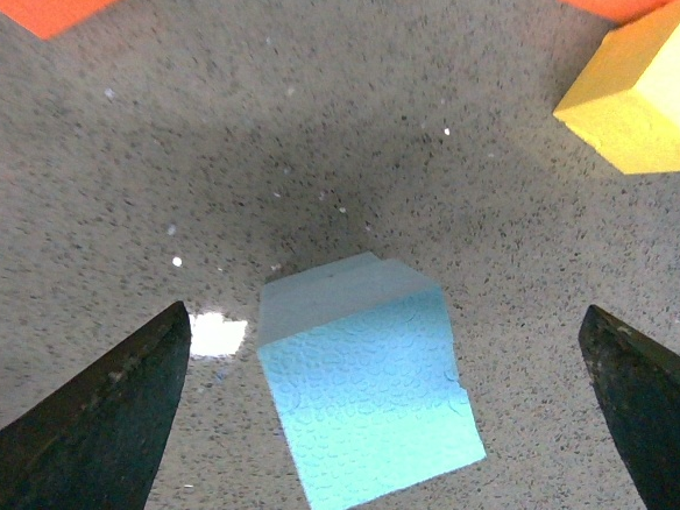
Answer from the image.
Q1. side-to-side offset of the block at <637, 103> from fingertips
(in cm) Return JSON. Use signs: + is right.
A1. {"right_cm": 12.3}

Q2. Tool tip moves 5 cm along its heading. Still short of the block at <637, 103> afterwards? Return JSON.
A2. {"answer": true}

